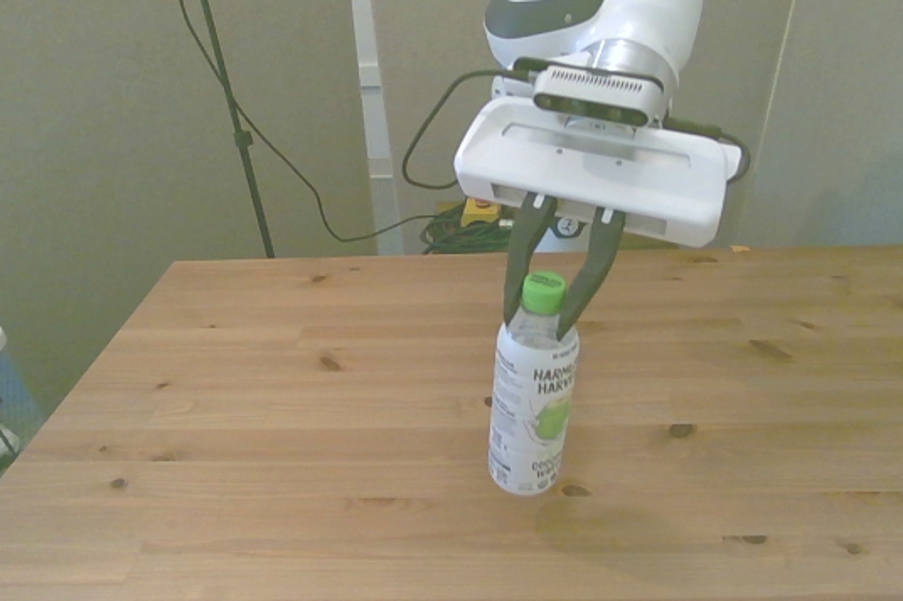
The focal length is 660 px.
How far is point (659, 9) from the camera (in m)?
0.506
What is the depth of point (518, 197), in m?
0.520
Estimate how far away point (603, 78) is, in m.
0.484
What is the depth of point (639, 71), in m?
0.485
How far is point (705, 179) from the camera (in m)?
0.461
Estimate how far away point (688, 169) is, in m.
0.471
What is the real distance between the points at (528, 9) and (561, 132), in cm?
11.0
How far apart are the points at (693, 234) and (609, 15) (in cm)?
19.2
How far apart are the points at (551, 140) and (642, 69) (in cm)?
8.2
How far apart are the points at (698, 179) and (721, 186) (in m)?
0.016
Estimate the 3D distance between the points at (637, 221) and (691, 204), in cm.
4.3
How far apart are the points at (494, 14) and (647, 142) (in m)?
0.178
